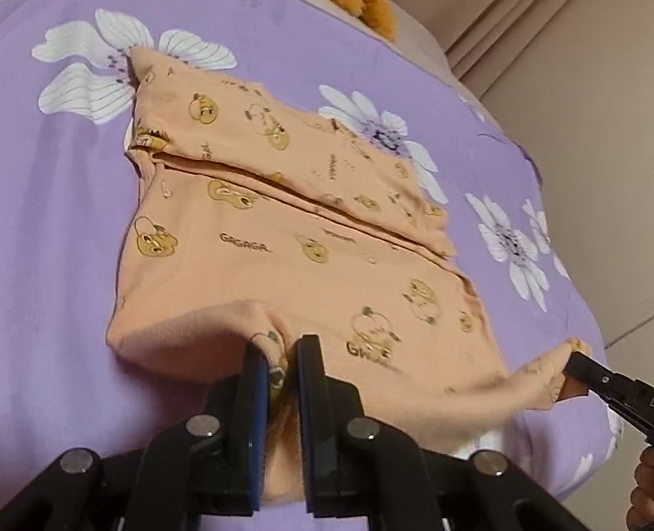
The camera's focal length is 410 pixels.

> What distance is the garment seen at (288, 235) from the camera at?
about 11 inches
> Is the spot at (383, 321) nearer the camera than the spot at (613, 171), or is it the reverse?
the spot at (383, 321)
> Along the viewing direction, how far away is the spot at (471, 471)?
about 3 inches
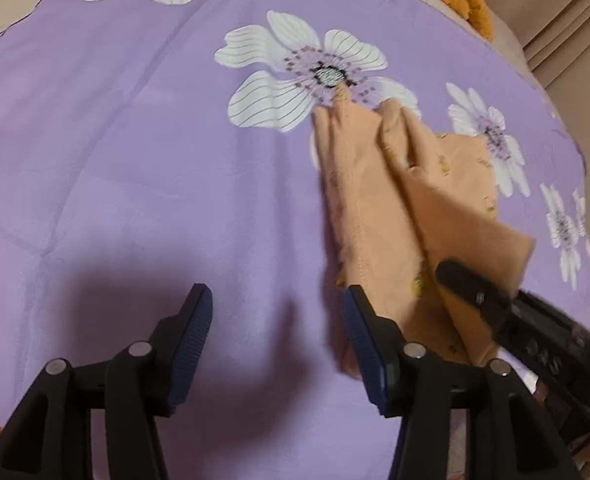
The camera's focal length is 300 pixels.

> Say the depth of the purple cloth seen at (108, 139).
about 6 inches
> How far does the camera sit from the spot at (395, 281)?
about 7 inches
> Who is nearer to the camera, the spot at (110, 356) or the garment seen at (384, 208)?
the spot at (110, 356)
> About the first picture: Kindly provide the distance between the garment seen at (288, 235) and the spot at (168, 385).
about 5 inches
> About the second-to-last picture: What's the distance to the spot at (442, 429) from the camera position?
about 7 inches
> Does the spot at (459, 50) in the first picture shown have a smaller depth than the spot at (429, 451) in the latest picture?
nope
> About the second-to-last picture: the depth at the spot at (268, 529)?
about 6 inches
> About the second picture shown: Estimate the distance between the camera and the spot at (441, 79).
about 16 inches
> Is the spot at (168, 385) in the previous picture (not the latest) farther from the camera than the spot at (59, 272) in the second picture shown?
yep
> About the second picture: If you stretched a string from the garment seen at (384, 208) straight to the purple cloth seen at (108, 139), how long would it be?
about 7 inches
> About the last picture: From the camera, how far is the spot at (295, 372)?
about 6 inches
